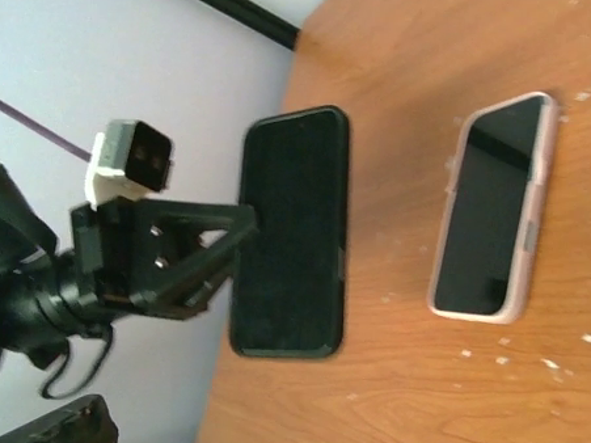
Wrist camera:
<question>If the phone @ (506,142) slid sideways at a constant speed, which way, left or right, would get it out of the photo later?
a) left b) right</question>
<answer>a</answer>
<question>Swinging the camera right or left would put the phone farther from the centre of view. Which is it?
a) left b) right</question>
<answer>a</answer>
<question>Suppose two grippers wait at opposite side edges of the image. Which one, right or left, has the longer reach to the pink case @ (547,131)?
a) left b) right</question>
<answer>a</answer>
